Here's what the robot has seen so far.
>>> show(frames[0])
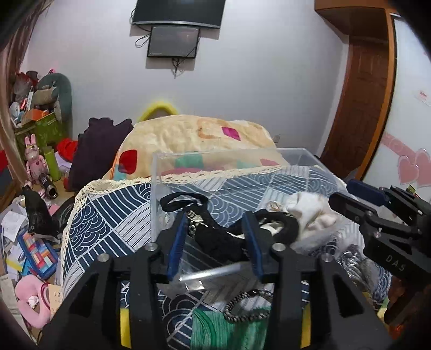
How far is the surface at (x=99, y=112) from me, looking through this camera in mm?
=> 1151 mm
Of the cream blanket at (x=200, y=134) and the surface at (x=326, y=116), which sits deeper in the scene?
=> the surface at (x=326, y=116)
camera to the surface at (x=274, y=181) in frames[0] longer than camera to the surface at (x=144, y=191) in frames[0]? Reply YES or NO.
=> YES
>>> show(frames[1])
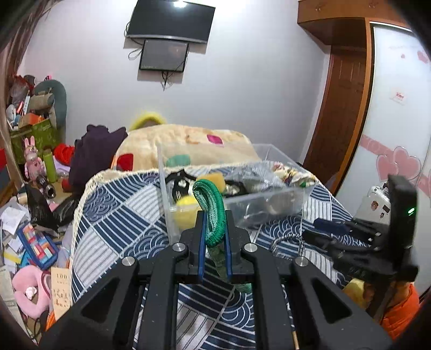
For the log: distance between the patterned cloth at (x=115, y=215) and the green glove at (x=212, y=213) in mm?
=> 204 mm
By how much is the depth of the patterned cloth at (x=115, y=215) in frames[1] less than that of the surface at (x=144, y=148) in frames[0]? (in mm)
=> 317 mm
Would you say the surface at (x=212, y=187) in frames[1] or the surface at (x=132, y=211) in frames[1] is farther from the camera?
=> the surface at (x=132, y=211) in frames[1]
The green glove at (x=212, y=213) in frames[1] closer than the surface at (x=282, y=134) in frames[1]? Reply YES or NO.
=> YES
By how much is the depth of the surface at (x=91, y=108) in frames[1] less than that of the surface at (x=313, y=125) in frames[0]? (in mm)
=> 732 mm
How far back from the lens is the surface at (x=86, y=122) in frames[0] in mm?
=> 1149 mm
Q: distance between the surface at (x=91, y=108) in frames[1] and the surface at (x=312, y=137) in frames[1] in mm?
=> 2767 mm
